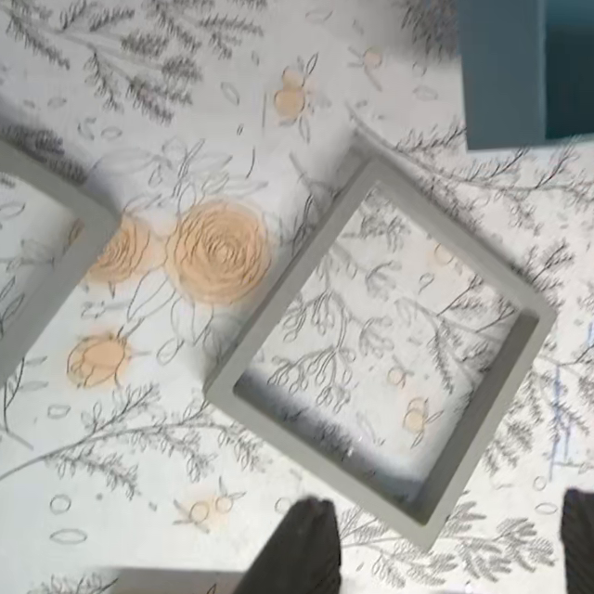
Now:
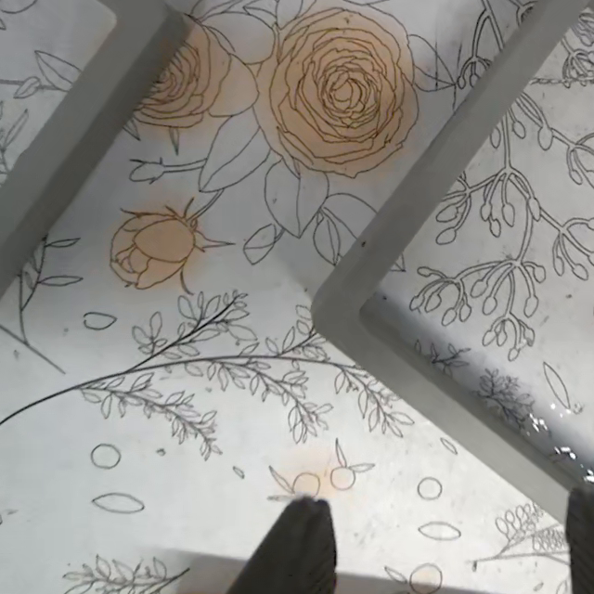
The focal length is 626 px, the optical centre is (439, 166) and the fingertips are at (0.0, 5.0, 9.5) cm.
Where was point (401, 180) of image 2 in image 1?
[259, 303]
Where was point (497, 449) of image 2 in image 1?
[332, 473]
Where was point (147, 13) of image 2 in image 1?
[96, 212]
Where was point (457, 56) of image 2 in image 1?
[294, 224]
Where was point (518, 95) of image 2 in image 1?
[332, 245]
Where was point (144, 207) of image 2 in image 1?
[91, 333]
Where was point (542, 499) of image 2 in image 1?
[364, 505]
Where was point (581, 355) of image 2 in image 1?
[381, 406]
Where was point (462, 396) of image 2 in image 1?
[306, 440]
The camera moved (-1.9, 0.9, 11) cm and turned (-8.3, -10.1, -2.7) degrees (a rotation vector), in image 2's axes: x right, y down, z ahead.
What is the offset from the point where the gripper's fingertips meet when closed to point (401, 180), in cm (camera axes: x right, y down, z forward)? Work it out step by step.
Same point in image 1: (259, 303)
Lens distortion: small
With the camera's turn undone = (259, 303) rotated by (8.3, 10.1, 2.7) degrees = (373, 201)
Parallax in x = 373 - 401 = -28 px
Pixels from centre = 373 - 439 = -66 px
Depth = (focal length * move right - pixels from centre * move ahead) / parallax = (626 * (-1.9) - (-66) * 11) / (-28) = (-1189.4 - (-726)) / (-28) = -463.4 / (-28) = 16.6 cm
Right of the camera = (x - centre x) * depth / focal length = (401 - 439) * 16.6 / 626 = -1.0 cm
Down from the camera = (y - centre y) * depth / focal length = (180 - 166) * 16.6 / 626 = 0.4 cm
From the fingertips = (right, down, depth) - fingertips = (-1.0, 0.4, 16.6) - (0.0, 5.0, 9.5) = (-1.0, -4.6, 7.1) cm
Between the fingers? no
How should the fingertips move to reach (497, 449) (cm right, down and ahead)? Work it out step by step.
Same point in image 1: (332, 473)
Lens distortion: small, but non-square pixels can throw off triangulation
Depth by eye ~ 15.2 cm
Right of the camera ~ 1.4 cm
Down from the camera ~ 6.4 cm
From the fingertips = (right, down, depth) - fingertips = (1.4, 6.4, 15.2) - (0.0, 5.0, 9.5) = (1.4, 1.4, 5.7) cm
Between the fingers? no
